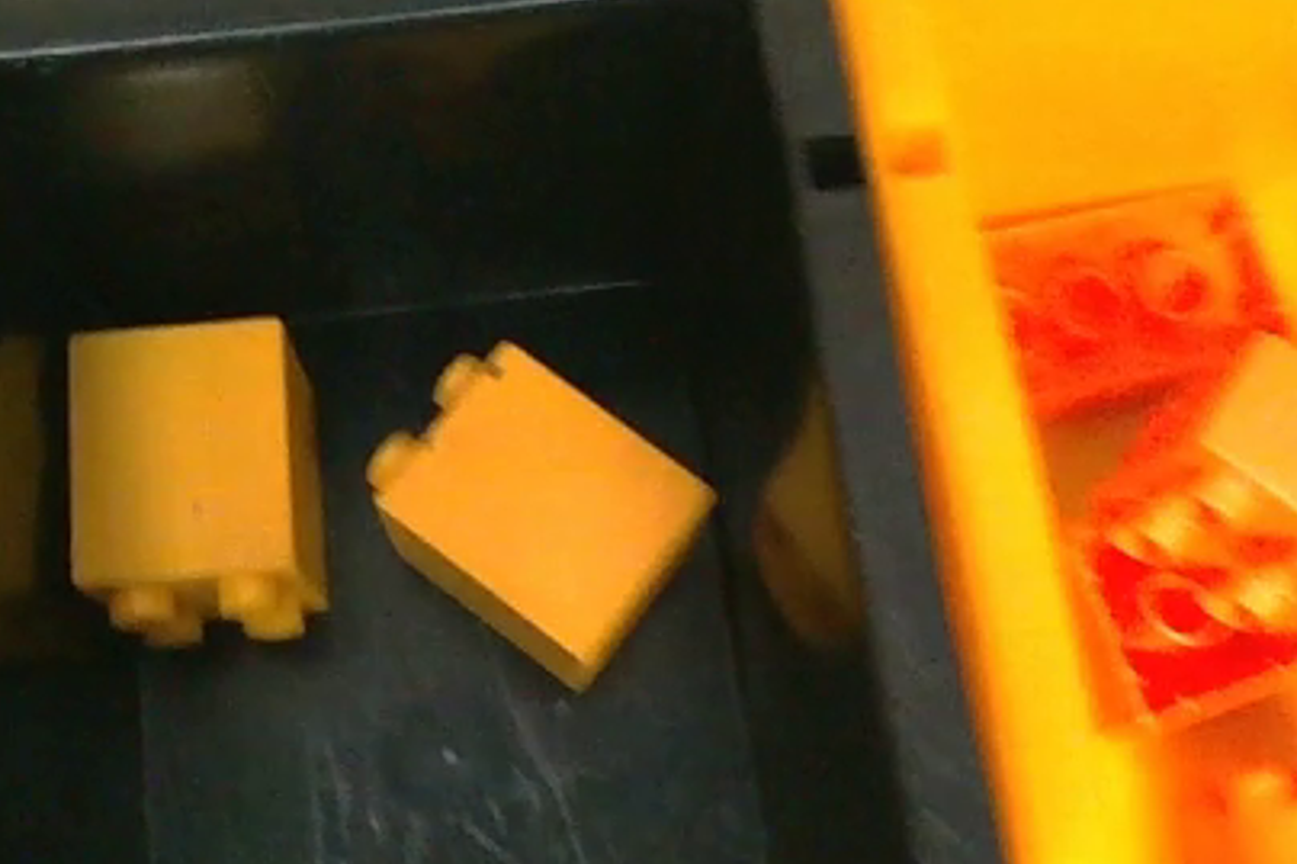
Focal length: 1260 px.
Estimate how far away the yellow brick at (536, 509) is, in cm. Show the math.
Real span: about 4.0 cm
Edge pixels: (431, 430), (652, 596)
Span in the image = sqrt((652 - 431)^2 + (596 - 430)^2) = 276 px
Distance = focal length * real span / span in the image = 1260 * 4.0 / 276 = 18.3 cm
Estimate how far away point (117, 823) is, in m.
0.188
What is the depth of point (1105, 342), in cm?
20.9
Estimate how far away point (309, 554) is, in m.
0.194
